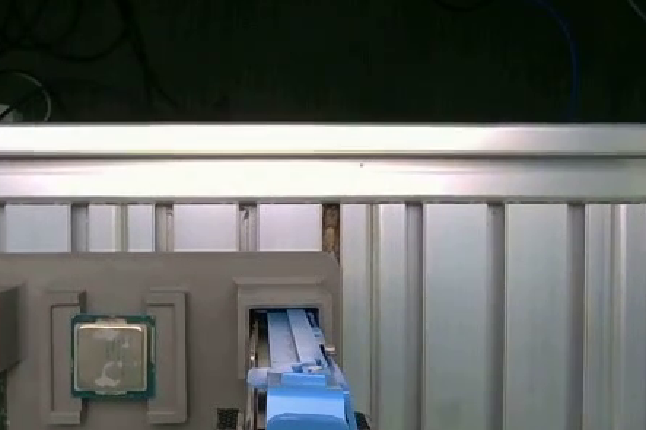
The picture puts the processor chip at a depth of twenty-five centimetres.
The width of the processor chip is three centimetres.
